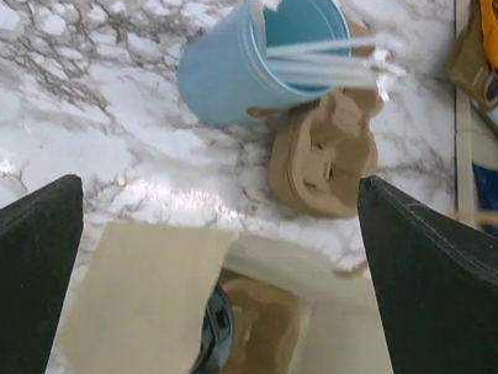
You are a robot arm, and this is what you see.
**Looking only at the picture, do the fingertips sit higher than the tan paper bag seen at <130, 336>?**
Yes.

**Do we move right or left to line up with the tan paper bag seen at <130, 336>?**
Left.

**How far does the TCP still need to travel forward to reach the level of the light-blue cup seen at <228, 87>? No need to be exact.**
23 centimeters.

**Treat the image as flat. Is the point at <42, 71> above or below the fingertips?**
Above.

